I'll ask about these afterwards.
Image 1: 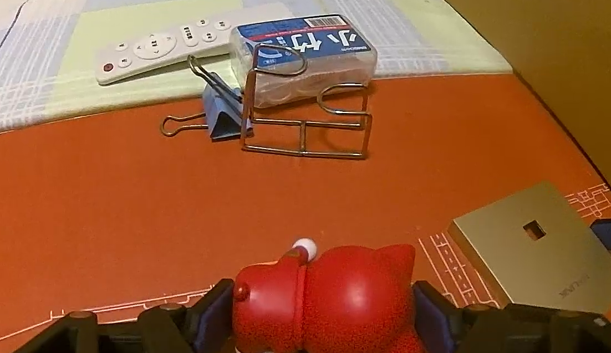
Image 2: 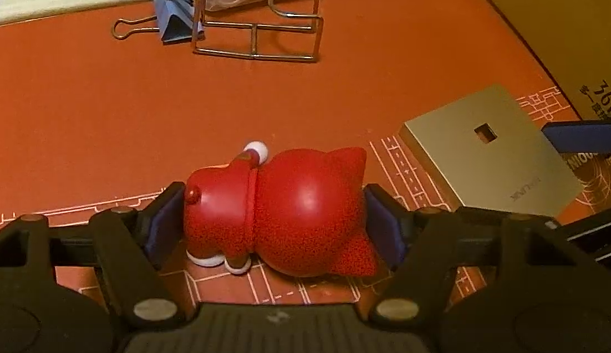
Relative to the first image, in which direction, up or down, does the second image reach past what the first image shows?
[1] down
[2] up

[1]

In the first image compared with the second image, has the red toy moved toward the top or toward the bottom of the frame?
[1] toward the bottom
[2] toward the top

[1]

